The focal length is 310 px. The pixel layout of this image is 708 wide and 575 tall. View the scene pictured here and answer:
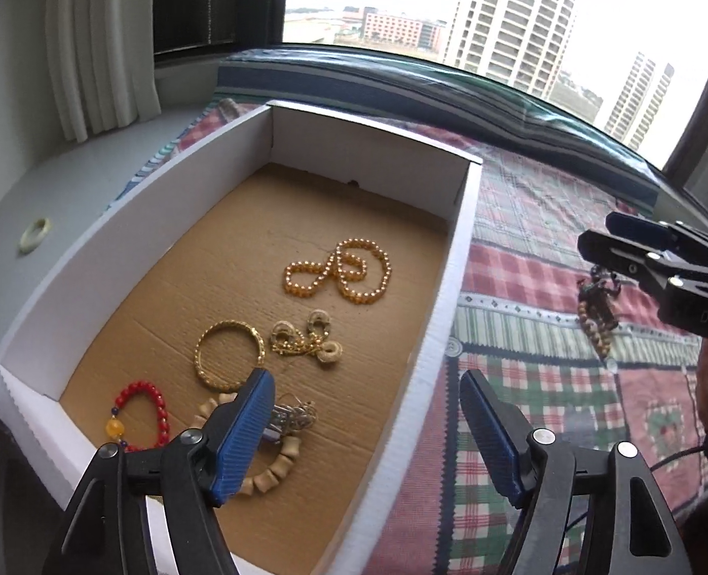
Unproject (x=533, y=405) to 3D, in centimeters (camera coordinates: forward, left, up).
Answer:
(26.0, -17.8, -11.7)

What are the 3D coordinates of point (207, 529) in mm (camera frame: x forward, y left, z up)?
(45, 31, -50)

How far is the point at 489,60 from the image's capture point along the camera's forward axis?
57.3 cm

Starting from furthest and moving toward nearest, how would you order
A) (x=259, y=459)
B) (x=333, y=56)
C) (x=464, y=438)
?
(x=333, y=56), (x=464, y=438), (x=259, y=459)

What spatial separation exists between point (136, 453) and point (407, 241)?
13.61 inches

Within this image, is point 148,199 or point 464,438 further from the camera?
point 148,199

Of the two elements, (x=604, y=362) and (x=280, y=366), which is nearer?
(x=280, y=366)

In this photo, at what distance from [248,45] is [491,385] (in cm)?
87.9

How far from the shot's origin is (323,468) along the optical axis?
0.691 feet

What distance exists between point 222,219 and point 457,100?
0.518 m

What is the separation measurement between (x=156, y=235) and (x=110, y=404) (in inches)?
7.18

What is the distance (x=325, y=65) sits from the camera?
53.1 centimetres

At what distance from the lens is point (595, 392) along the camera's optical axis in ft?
0.881

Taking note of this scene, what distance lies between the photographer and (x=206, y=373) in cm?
24.3

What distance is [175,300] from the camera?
11.11 inches

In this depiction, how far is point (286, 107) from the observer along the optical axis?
37.4 cm

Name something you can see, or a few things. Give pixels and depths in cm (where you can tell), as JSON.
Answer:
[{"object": "gold bangle", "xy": [229, 362]}, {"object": "wooden bead bracelet", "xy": [272, 473]}, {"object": "plaid bedspread", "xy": [546, 362], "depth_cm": 29.0}, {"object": "box", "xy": [462, 240], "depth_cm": 24.1}]

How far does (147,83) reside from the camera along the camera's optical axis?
1.643 feet
